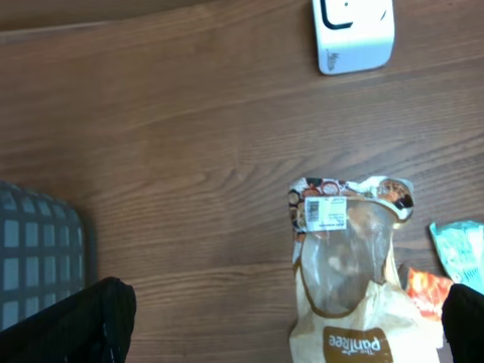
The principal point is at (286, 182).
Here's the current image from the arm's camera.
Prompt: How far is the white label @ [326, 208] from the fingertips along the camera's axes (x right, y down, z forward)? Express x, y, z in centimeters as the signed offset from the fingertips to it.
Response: (4.7, -0.5, 27.7)

